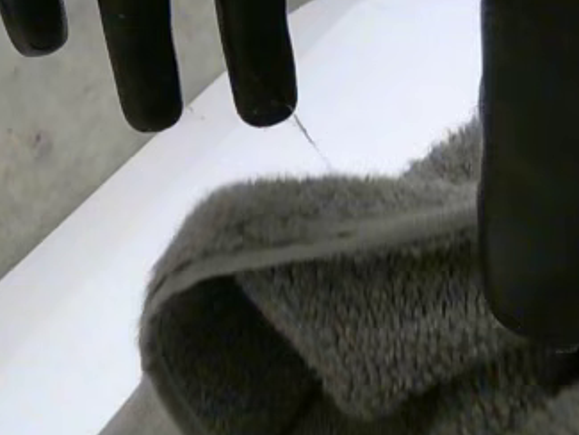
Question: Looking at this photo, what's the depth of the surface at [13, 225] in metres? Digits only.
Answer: 0.644

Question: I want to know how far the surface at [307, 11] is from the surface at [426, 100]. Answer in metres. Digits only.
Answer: 0.443

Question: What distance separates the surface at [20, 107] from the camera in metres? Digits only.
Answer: 0.664

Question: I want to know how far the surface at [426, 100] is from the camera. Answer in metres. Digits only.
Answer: 0.529

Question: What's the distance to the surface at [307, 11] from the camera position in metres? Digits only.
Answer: 0.926

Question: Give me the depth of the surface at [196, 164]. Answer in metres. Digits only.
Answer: 0.633

